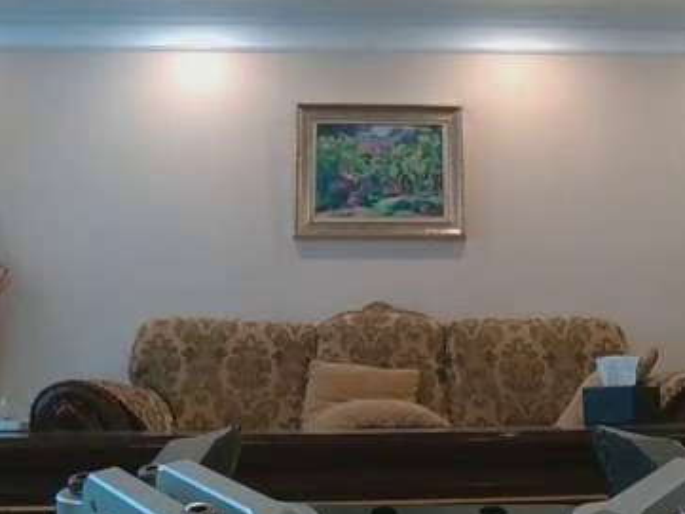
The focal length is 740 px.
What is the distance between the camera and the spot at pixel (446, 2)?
3.69 metres

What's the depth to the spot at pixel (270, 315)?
3.41 metres

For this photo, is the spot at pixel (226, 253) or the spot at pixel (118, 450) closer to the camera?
the spot at pixel (118, 450)

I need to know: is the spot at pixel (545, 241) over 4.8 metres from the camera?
no

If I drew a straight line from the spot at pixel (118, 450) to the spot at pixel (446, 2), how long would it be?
3.12 metres

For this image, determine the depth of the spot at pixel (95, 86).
3.68 metres

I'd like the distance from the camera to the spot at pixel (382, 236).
3.49 metres

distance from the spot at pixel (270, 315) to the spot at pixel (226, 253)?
0.36 metres

